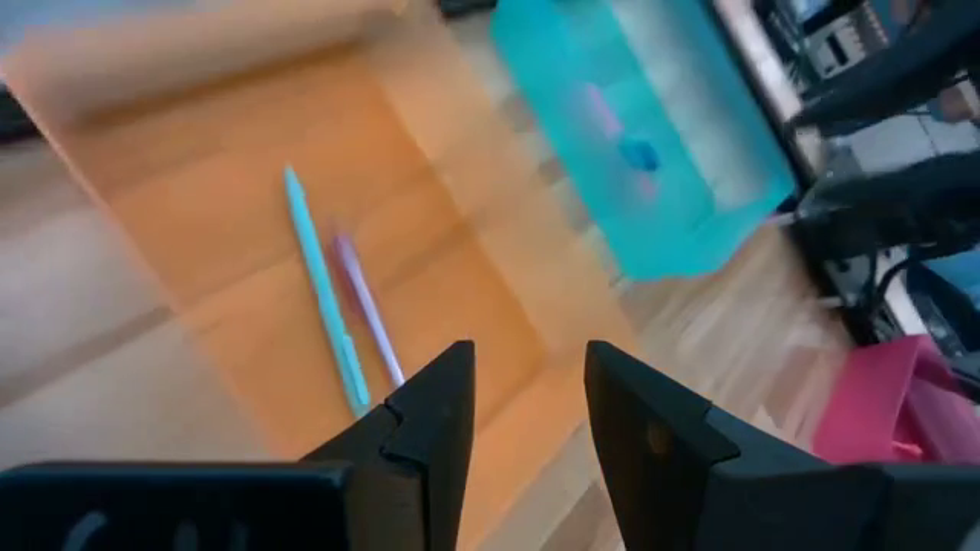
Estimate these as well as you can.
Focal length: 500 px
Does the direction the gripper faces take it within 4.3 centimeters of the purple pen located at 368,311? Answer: Nope.
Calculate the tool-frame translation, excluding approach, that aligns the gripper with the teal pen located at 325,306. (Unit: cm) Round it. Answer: 10 centimeters left, 5 centimeters down.
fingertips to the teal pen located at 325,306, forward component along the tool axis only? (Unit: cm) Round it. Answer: 14 centimeters.
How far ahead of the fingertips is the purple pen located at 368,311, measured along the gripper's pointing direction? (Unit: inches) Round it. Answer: 6 inches.
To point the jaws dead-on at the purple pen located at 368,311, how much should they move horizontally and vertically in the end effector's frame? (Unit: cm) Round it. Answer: 8 centimeters left, 5 centimeters down.
